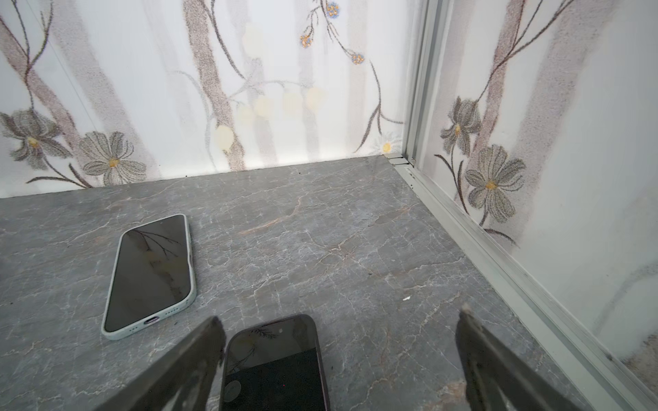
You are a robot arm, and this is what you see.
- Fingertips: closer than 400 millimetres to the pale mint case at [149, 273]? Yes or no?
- Yes.
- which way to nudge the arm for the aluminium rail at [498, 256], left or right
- Right.
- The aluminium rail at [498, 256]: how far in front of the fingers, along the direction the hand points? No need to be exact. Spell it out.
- One hundred eighty-three millimetres.
